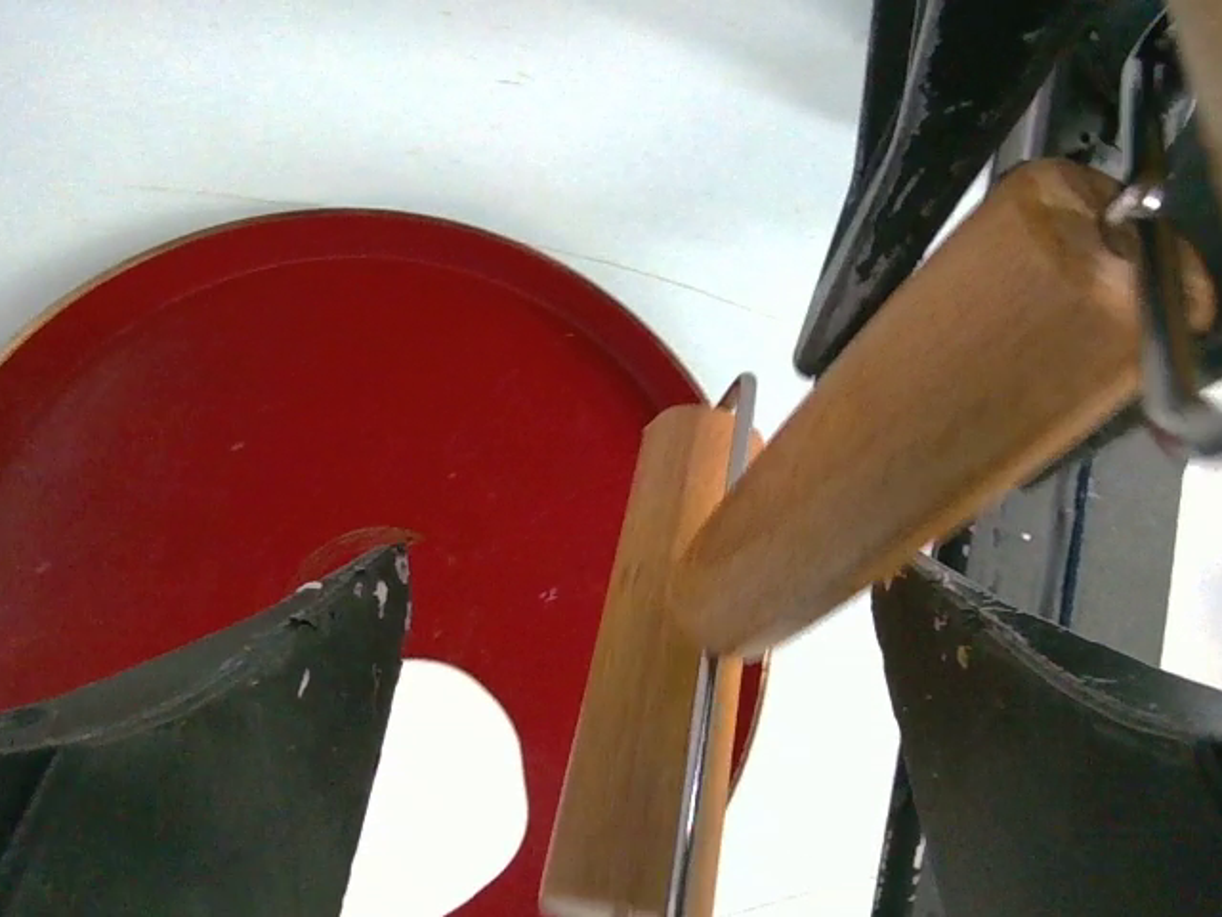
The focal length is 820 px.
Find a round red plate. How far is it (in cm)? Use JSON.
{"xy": [340, 377], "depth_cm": 31.5}
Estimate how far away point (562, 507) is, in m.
0.334
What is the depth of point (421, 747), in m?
0.308
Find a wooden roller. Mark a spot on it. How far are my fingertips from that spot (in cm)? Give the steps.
Where the fingertips would meet: at (638, 565), depth ≈ 14.9 cm
Wooden roller: at (982, 373), depth ≈ 6.3 cm
Forward = object depth - fingertip depth = 6.3 - 14.9 = -8.6 cm
Right of the fingertips ≈ 2.7 cm
Down from the fingertips ≈ -2.6 cm
Distance = sqrt(forward^2 + right^2 + down^2) = sqrt((-8.6)^2 + 2.7^2 + (-2.6)^2) = 9.4 cm
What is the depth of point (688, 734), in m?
0.124
